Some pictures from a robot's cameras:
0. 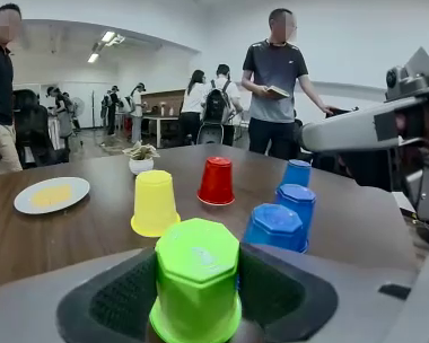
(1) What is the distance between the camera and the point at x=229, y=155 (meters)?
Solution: 0.69
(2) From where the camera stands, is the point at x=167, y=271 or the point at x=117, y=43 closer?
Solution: point at x=167, y=271
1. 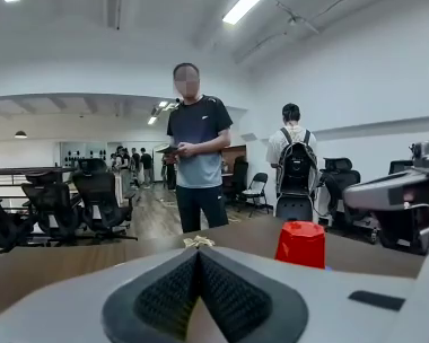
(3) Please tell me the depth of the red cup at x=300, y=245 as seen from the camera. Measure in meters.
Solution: 0.16
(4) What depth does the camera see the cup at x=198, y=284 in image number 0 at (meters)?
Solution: 0.08
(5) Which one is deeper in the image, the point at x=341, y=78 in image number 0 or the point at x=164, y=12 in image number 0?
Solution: point at x=164, y=12 in image number 0
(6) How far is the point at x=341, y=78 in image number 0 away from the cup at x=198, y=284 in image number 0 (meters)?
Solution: 2.68
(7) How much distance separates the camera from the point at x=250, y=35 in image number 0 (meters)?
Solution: 2.30
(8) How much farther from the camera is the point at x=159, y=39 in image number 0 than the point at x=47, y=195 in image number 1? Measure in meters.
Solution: 1.10
